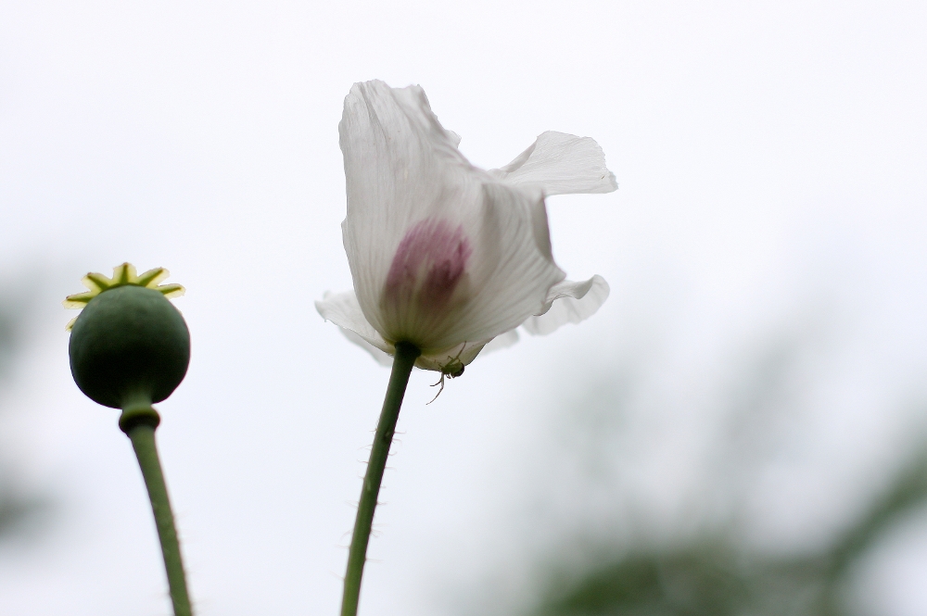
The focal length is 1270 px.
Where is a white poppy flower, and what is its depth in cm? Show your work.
Position in the image: (452, 234)
Edges: (338, 126), (552, 329)
Size in pixels = √((552 − 338)² + (329 − 126)²) = 295 px
Actual size ≈ 8.0 cm
Depth = focal length × actual size / size in pixels = 1270 × 8.0 / 295 = 34.4 cm
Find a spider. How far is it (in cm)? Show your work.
Position in the image: (450, 371)
Edges: (428, 403), (465, 343)
Size in pixels = √((465 − 428)² + (403 − 343)²) = 70 px
Actual size ≈ 2.0 cm
Depth = focal length × actual size / size in pixels = 1270 × 2.0 / 70 = 36.3 cm
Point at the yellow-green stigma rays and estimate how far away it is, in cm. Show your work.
Position in the image: (120, 281)
Edges: (61, 302), (170, 274)
Size in pixels = √((170 − 61)² + (302 − 274)²) = 113 px
Actual size ≈ 3.0 cm
Depth = focal length × actual size / size in pixels = 1270 × 3.0 / 113 = 33.7 cm
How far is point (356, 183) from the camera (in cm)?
34.0
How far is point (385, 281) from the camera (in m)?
0.35
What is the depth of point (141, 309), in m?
0.32
